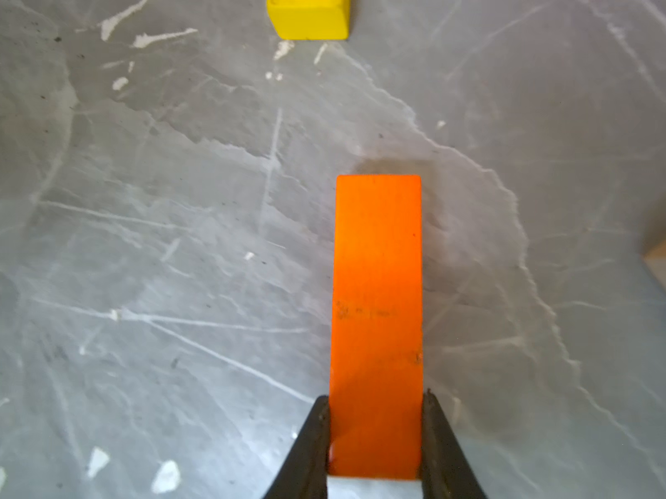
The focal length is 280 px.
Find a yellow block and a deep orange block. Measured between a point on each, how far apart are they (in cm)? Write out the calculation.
Yellow block: at (310, 19), depth ≈ 11.2 cm
Deep orange block: at (376, 302), depth ≈ 8.9 cm
Gap in the image plane ≈ 10.5 cm
Depth gap = 11.2 - 8.9 = 2.3 cm
Distance = sqrt(gap in the image plane^2 + depth gap^2) = sqrt(10.5^2 + 2.3^2) = 10.7 cm
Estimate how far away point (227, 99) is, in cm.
12.3
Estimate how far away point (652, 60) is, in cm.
11.4
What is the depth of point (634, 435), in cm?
10.0
